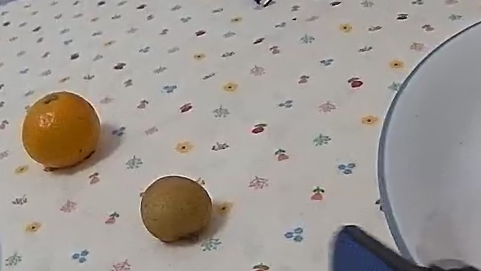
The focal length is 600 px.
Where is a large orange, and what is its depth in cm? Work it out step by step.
Position in the image: (62, 127)
Endpoints: (22, 130), (99, 130)
Apparent size = 99 - 22 = 77 px
Actual size ≈ 4.0 cm
Depth = focal length * actual size / apparent size = 600 * 4.0 / 77 = 31.2 cm
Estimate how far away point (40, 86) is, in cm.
39.1
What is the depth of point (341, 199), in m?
0.233
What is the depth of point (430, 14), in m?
0.330
